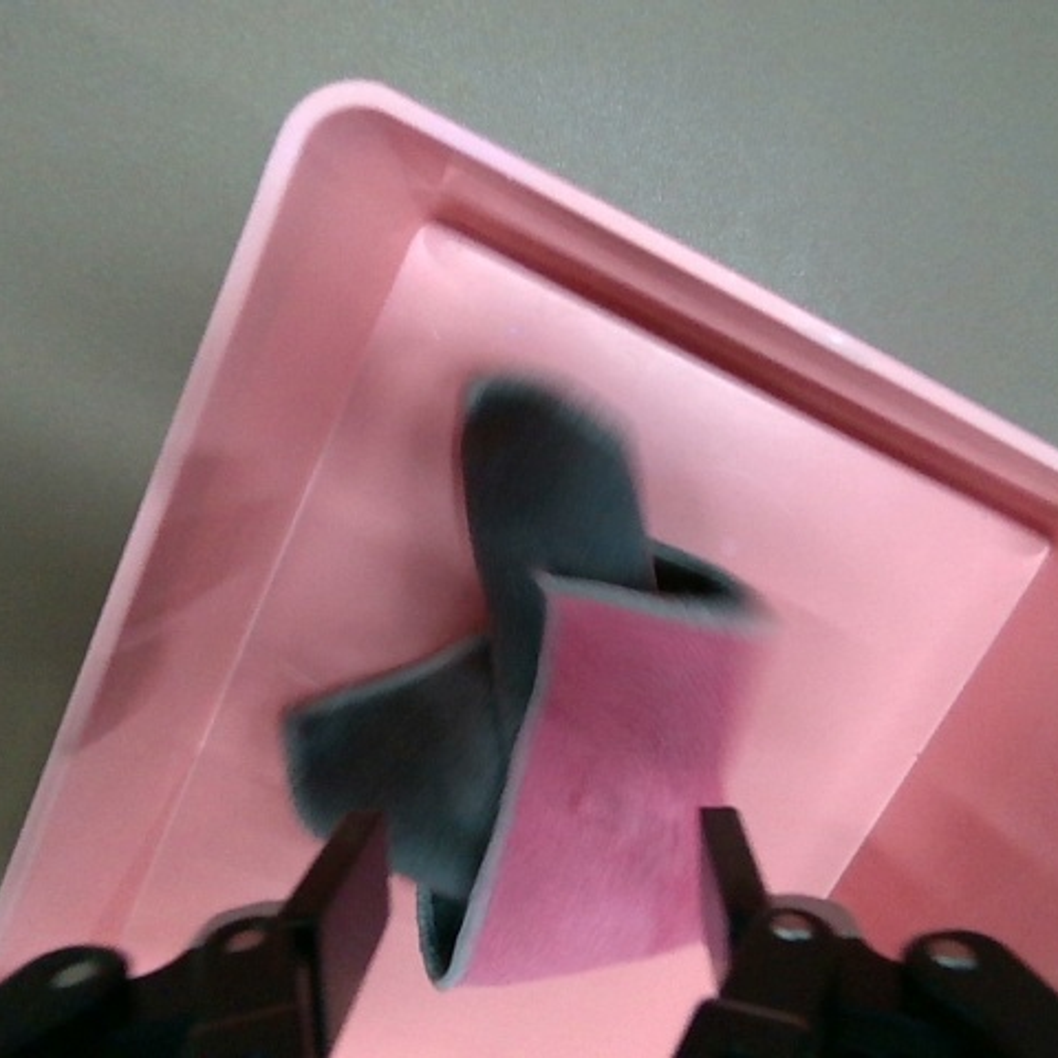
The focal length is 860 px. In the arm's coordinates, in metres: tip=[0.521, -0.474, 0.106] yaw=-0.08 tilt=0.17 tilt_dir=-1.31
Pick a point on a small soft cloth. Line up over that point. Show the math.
Small soft cloth: at (538, 761)
Where the gripper would land: (542, 692)
Gap right in the image ≈ -0.002 m
Gap up in the image ≈ -0.019 m
Image right, in the arm's axes = (cos(yaw), sin(yaw)) = (cos(-0.08), sin(-0.08)) = (0.997, -0.080)
Image up, in the arm's axes = (-sin(yaw), cos(yaw)) = (0.080, 0.997)
Move = gap right * image right + gap up * image up = -0.002 * (0.997, -0.080) + (-0.019) * (0.080, 0.997) = (-0.004, -0.019) m
Goal = tip + move = (0.521, -0.474) + (-0.004, -0.019) = (0.517, -0.493) m
Distance to move = sqrt((-0.004)^2 + (-0.019)^2) = 0.019 m
Lined up before moving (within 0.02 m)? 0.019 < 0.02, so yes
